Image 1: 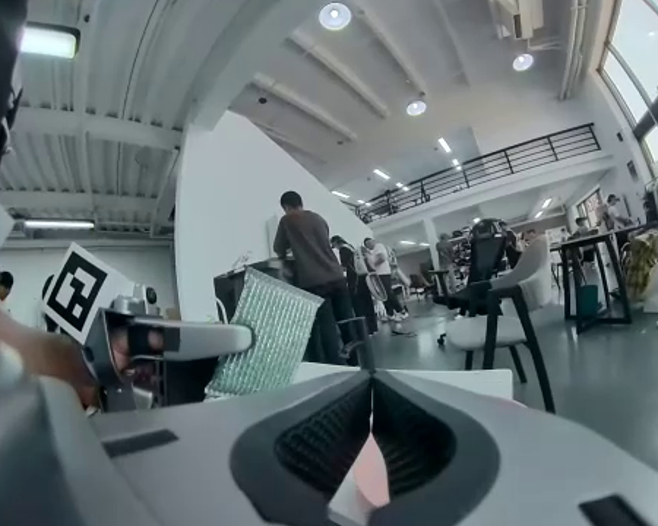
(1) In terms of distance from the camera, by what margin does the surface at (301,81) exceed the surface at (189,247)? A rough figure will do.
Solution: 2.8 metres
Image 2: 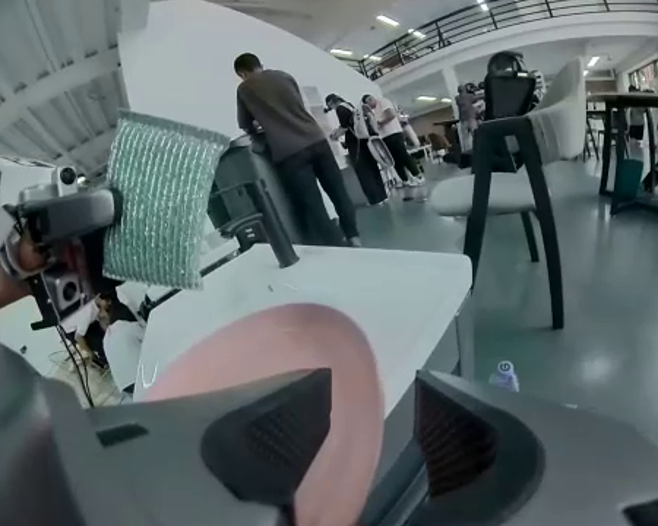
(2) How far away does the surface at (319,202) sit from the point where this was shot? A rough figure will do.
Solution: 1.4 metres
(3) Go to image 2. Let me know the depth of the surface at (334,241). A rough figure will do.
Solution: 1.5 metres
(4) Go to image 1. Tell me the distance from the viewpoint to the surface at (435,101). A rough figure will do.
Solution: 4.7 metres
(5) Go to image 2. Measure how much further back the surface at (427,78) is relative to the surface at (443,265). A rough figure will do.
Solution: 3.7 metres
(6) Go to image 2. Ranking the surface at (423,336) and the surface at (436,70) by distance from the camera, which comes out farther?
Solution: the surface at (436,70)
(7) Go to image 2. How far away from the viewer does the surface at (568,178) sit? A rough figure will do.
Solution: 1.3 metres
